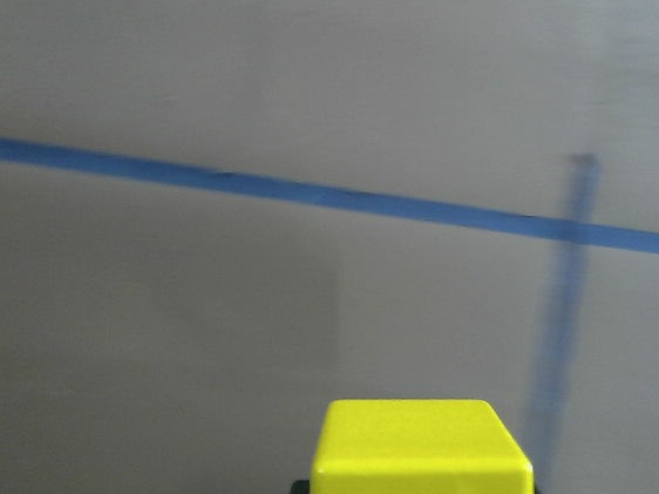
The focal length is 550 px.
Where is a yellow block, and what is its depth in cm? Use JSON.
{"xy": [379, 446], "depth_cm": 13.4}
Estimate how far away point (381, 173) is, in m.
0.242
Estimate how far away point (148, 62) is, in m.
0.235
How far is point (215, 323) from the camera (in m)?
0.231
